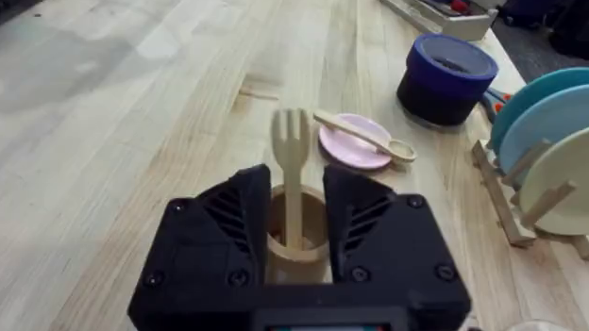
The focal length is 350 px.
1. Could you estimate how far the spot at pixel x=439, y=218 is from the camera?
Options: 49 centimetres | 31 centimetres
31 centimetres
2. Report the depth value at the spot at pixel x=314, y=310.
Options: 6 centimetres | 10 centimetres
10 centimetres
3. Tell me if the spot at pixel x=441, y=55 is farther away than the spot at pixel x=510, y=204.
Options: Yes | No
Yes
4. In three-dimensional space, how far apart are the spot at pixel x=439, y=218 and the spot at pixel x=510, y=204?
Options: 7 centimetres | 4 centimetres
7 centimetres
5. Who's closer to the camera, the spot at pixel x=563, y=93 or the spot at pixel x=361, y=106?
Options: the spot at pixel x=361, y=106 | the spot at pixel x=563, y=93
the spot at pixel x=563, y=93
